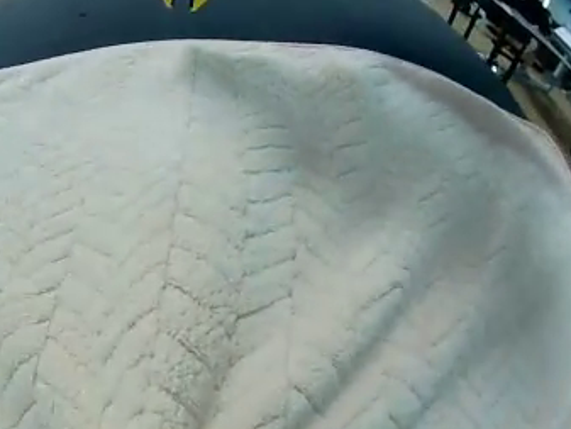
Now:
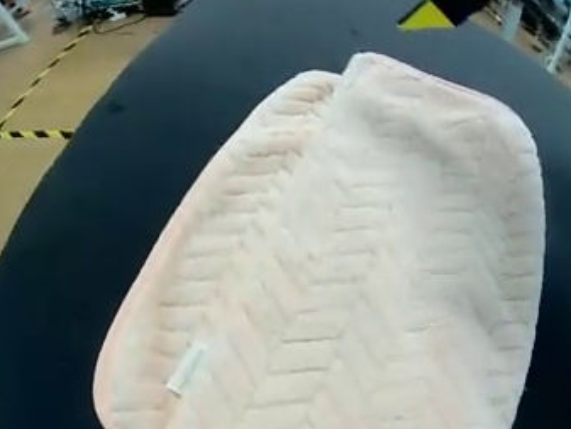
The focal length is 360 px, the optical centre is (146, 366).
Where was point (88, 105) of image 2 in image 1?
out of view
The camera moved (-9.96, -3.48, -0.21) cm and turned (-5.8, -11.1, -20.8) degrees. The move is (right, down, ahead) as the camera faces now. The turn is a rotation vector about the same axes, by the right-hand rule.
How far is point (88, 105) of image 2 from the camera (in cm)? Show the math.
Same point in image 1: out of view, so can't triangulate
Estimated depth ≈ 127.4 cm
